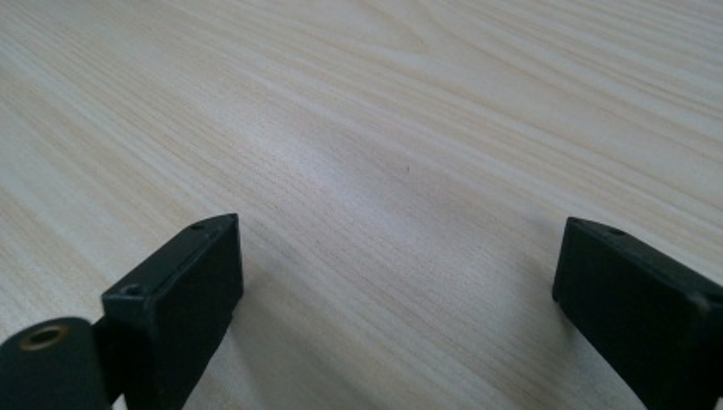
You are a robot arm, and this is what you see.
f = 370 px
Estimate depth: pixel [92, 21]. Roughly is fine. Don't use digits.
One hundred fifty-five millimetres.
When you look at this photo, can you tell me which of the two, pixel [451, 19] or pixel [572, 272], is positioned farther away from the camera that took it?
Pixel [451, 19].
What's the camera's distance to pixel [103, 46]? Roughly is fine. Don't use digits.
One hundred forty-eight millimetres.
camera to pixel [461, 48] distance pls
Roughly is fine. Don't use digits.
One hundred forty-seven millimetres.
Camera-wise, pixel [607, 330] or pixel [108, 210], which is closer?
Pixel [607, 330].
